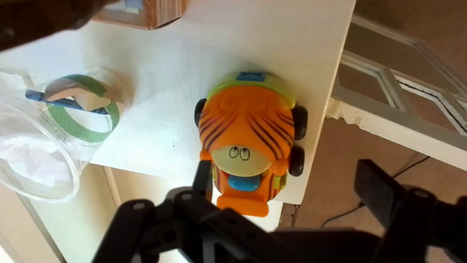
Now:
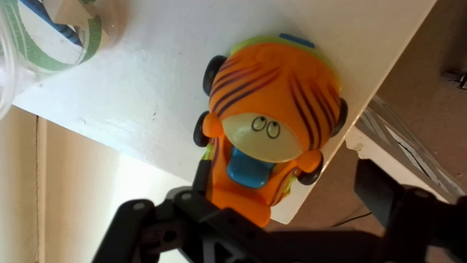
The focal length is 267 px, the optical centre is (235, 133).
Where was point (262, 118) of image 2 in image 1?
[235, 148]
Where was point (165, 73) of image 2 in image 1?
[171, 117]
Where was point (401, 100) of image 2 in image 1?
[437, 32]
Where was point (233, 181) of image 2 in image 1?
[235, 189]
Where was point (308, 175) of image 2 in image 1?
[294, 169]
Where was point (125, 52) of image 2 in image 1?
[139, 109]
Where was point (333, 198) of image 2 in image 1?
[386, 150]
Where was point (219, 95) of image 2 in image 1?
[203, 137]
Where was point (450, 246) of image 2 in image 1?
on the gripper
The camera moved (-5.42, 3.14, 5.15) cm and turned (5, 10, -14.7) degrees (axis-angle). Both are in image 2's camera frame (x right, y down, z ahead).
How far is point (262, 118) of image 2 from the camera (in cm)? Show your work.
Same point in image 1: (235, 148)
Lens distortion: small
Corrected for the turn = (235, 148) rotated by (-5, -10, 14.7) degrees = (181, 165)
Disparity in x = 181 - 262 = -81 px
Pixels from centre = 181 - 235 = -54 px
Depth = (focal length * move right - pixels from centre * move ahead) / disparity = (267 * (-5.42) - (-54) * 5.15) / (-81) = (-1447.14 - (-278.1)) / (-81) = -1169.04 / (-81) = 14.4 cm
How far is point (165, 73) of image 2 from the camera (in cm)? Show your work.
Same point in image 1: (171, 117)
Lens distortion: small
Corrected for the turn = (171, 117) rotated by (-5, -10, 14.7) degrees = (124, 117)
Disparity in y = 117 - 73 = 44 px
Pixels from centre = 117 - 133 = -16 px
Depth = (focal length * move down - pixels from centre * move ahead) / disparity = (267 * 3.14 - (-16) * 5.15) / 44 = (838.38 - (-82.4)) / 44 = 920.78 / 44 = 20.9 cm
